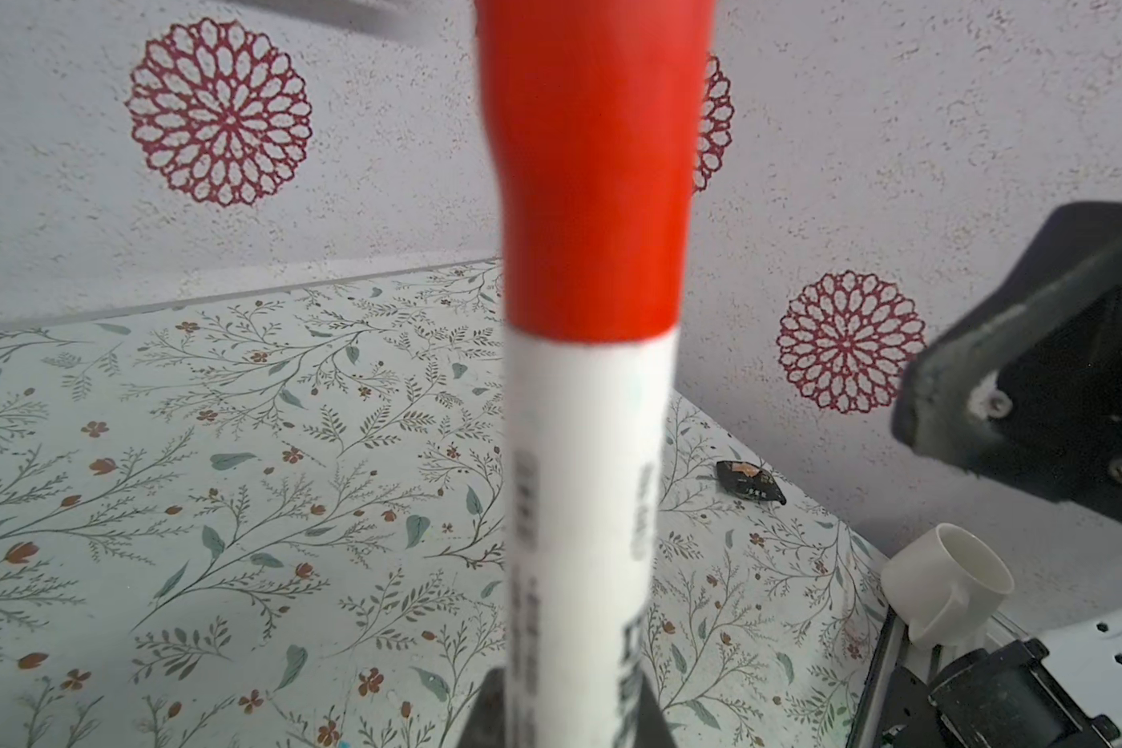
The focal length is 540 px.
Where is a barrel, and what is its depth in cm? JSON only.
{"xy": [586, 495], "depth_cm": 4.9}
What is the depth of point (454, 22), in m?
0.67
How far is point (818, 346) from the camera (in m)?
0.70
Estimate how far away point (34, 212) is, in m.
0.47
